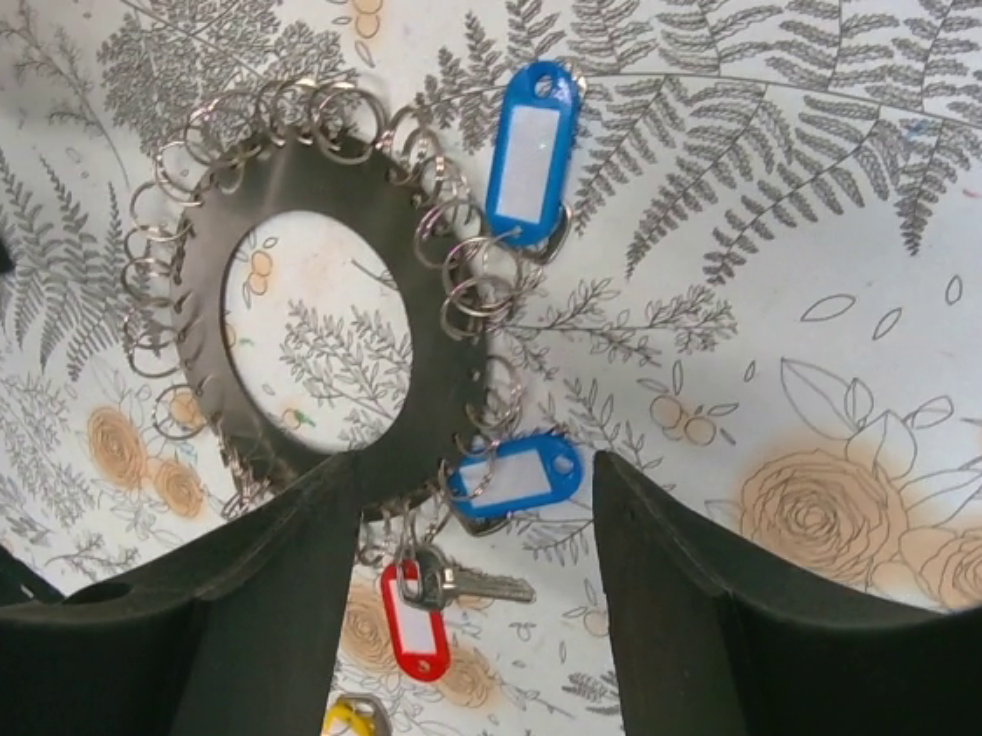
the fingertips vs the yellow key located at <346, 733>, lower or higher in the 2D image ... Higher
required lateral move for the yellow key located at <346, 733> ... Left
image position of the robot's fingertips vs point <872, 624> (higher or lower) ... Higher
